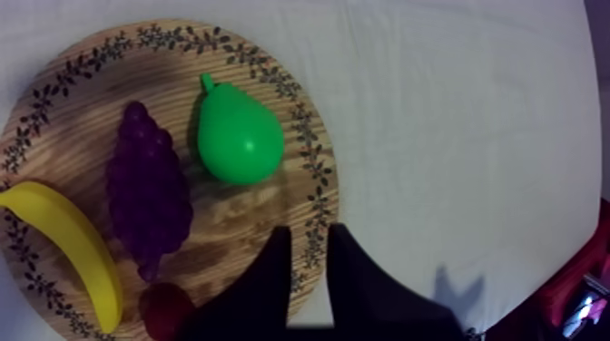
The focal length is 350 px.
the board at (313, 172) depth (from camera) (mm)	350
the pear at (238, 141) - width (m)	0.069
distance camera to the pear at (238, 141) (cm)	26.7
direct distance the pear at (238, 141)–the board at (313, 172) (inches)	4.1
